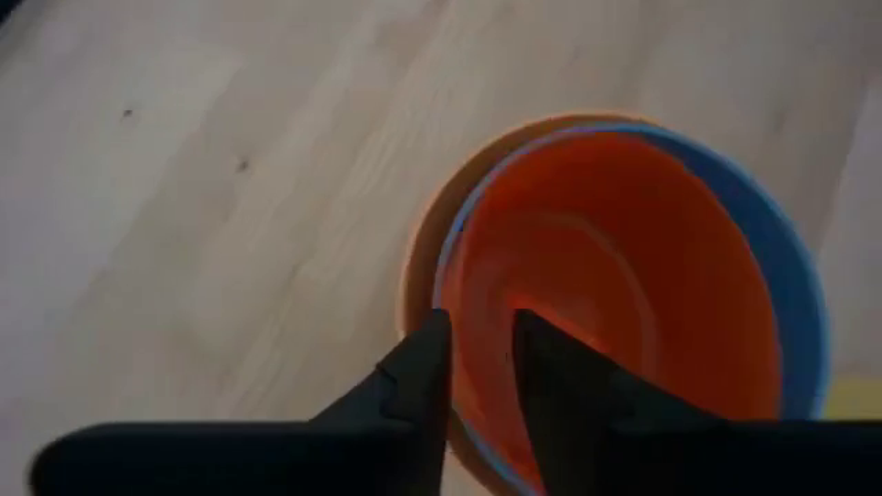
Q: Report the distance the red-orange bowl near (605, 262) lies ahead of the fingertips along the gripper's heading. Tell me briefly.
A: About 10.8 cm along the axis.
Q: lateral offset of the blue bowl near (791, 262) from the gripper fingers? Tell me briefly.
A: Estimate: 13.1 cm right.
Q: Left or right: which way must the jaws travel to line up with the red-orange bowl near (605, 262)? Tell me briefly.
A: Confirmed: right.
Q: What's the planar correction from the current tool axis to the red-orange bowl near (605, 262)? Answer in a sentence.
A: It's 6.9 cm right and 2.4 cm down in the gripper's frame.
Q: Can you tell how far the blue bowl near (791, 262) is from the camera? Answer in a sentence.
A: It's roughly 17.9 cm from the lens.
